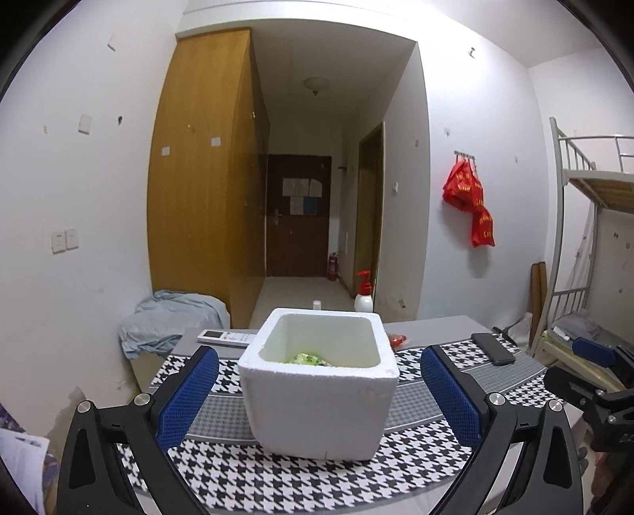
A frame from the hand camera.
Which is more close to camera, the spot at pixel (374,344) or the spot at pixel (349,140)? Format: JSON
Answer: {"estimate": "spot at pixel (374,344)"}
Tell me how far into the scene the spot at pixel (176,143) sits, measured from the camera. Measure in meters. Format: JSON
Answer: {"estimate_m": 1.21}
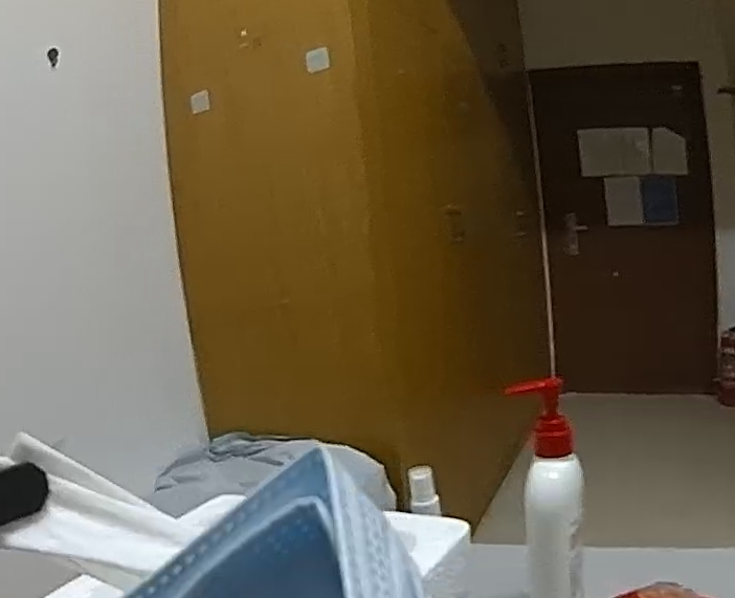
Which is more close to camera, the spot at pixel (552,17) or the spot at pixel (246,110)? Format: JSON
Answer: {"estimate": "spot at pixel (246,110)"}
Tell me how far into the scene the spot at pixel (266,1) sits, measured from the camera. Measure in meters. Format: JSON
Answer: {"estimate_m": 1.57}
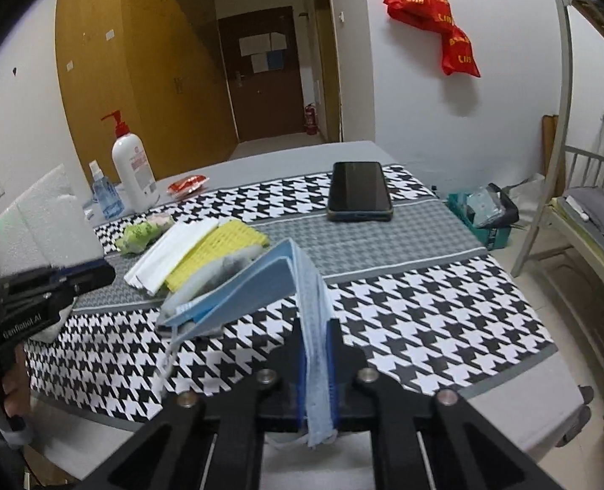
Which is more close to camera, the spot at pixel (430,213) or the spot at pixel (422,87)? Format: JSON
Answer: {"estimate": "spot at pixel (430,213)"}
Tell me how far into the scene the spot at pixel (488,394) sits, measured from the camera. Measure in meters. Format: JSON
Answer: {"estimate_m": 0.12}
